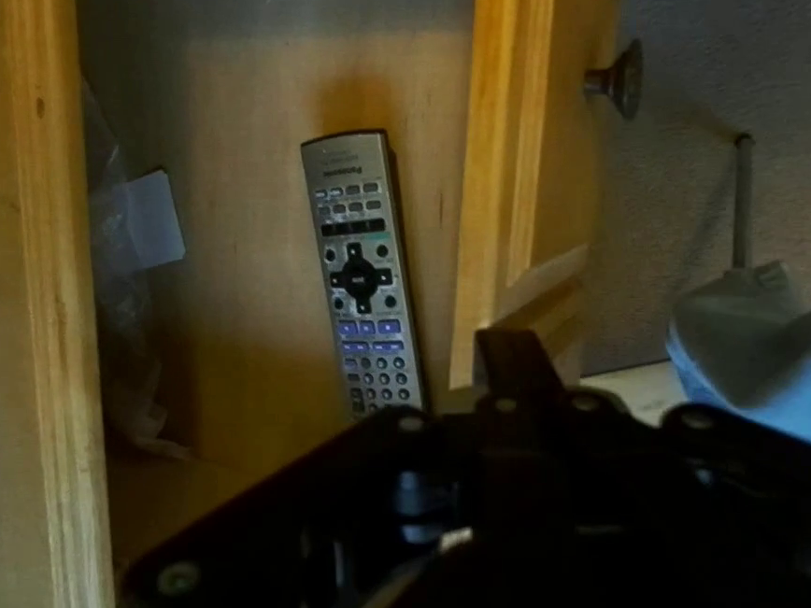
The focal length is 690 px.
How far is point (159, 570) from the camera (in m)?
0.09
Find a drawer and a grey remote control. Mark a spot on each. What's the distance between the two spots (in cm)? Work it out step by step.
Drawer: pixel (438, 49), depth ≈ 35.6 cm
Grey remote control: pixel (347, 158), depth ≈ 36.5 cm
Offset in the image plane ≈ 7.3 cm
Depth offset = 36.5 - 35.6 = 0.9 cm
Straight-line distance = √(offset in the image plane² + depth offset²) = √(7.3² + 0.9²) = 7.4 cm
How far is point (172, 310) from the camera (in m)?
0.48
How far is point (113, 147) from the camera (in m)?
0.46
